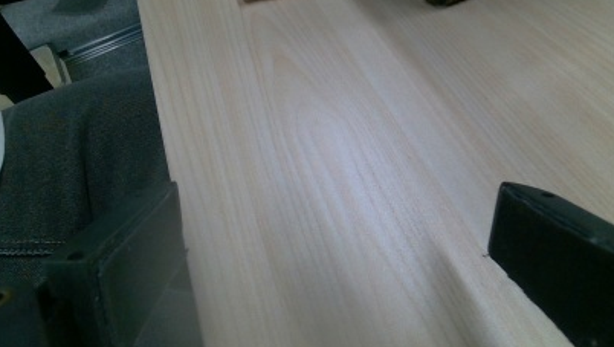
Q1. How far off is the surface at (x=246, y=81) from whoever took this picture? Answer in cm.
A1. 17.5cm

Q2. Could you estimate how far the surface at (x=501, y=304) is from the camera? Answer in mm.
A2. 113mm

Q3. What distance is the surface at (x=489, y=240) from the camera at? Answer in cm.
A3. 9.5cm

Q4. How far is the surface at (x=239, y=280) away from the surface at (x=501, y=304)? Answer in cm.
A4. 9.4cm

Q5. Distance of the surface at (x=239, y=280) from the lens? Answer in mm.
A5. 127mm

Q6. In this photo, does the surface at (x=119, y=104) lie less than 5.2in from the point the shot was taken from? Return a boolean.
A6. false

